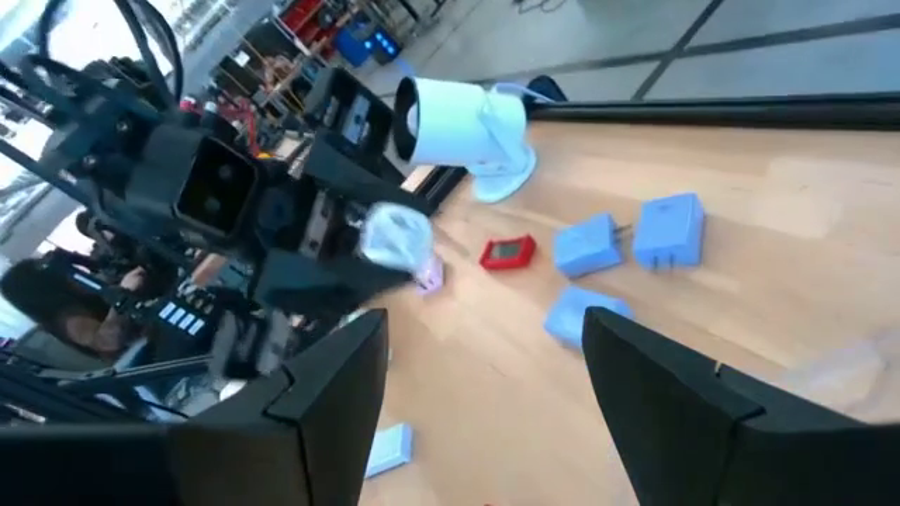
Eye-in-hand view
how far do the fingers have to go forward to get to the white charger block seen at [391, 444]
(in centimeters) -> Approximately 25.2 cm.
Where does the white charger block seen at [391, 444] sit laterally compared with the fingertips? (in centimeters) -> 6.6 cm to the left.
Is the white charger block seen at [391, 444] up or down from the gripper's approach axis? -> Down.
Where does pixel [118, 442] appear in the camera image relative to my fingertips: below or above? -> Below.
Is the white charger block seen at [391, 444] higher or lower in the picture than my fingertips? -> Lower.
